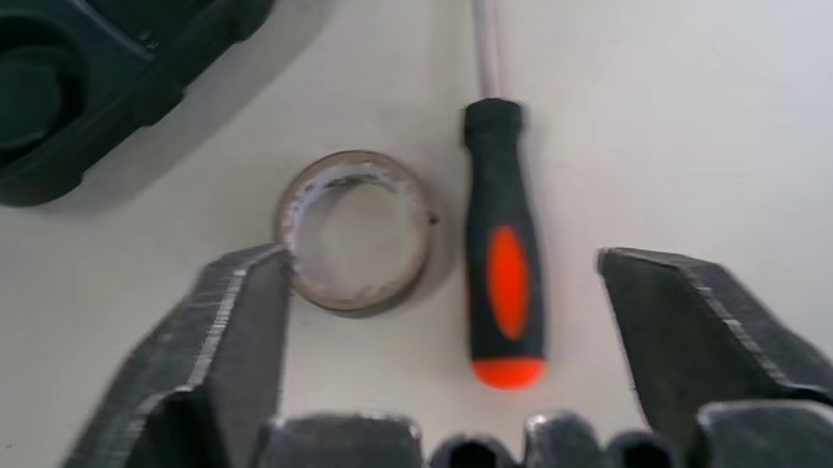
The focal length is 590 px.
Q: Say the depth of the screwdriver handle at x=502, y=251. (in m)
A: 0.176 meters
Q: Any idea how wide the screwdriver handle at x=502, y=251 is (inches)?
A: 0.8 inches
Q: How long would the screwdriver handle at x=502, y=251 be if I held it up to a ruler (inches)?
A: 3.6 inches
